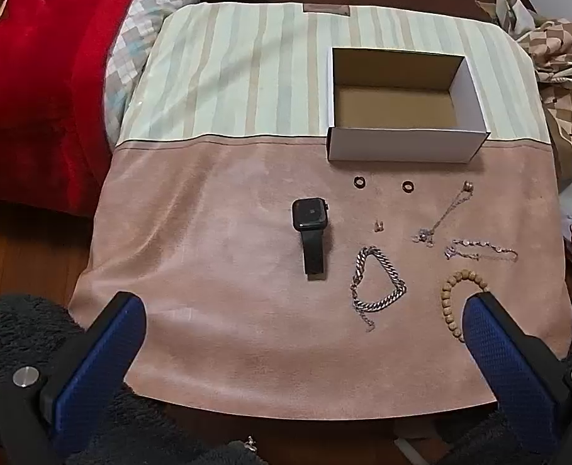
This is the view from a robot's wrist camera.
> Guess how far pixel (420, 203) is from the lens.
~16.8 in
> For this image, determine the depth of pixel (14, 244).
~35.6 in
> How far away does pixel (543, 425) sit from the point where this was shot?
~2.6 in
> Check whether the distance from the camera to pixel (132, 373) is below 7.6 in. Yes or no?
No
